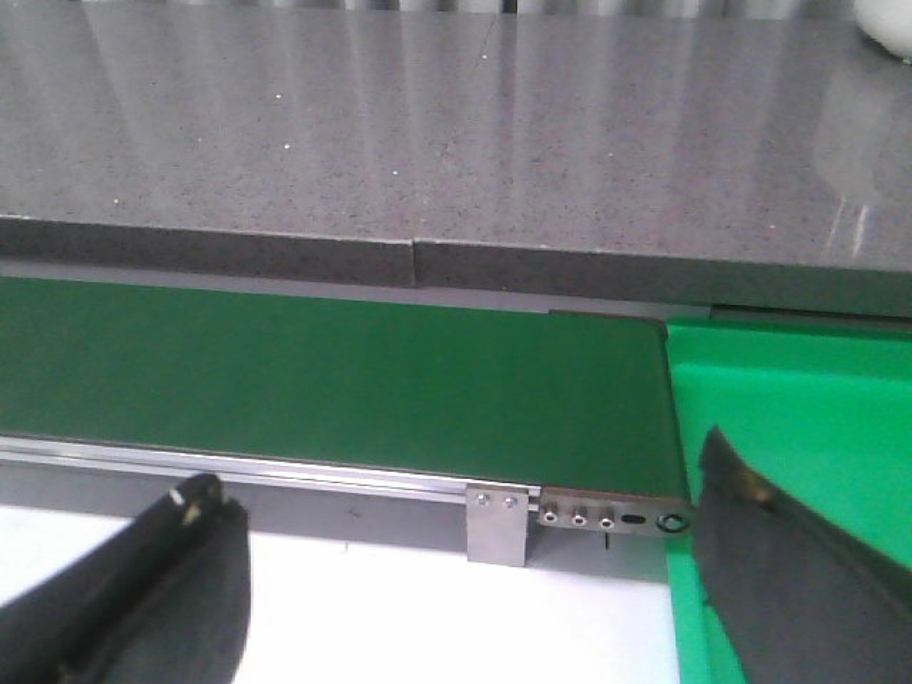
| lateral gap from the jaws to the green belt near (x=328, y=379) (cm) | left: 8.2 |
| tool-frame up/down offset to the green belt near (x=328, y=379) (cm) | down: 11.4 |
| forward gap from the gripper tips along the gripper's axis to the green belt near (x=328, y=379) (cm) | 29.8 |
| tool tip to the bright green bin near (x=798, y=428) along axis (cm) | 34.0 |
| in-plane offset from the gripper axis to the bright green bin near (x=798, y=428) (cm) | right: 23.6; down: 16.9 |
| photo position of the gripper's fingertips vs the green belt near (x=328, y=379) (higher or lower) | lower |
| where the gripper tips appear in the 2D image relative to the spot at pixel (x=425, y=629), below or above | above |
